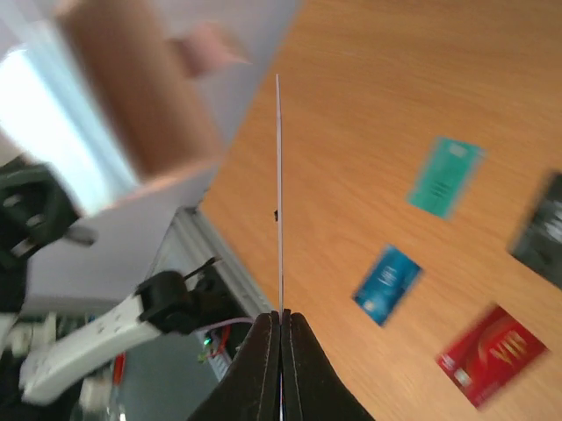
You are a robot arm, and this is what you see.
If the blue card located at (395, 272) and the red card located at (498, 346) got mixed up and traded places, where would the red card located at (498, 346) sit relative to the blue card located at (395, 272) afterward, right or left?
A. right
B. left

B

If the two vertical halves of the frame changed places, would the thin rectangular black card located at (537, 249) be found to the right of the centre line?
A. yes
B. no

B

Numbering them 1 and 2 from the left in this photo, which gets number 1, the thin rectangular black card located at (537, 249) or the blue card located at (395, 272)?
A. the thin rectangular black card
B. the blue card

B

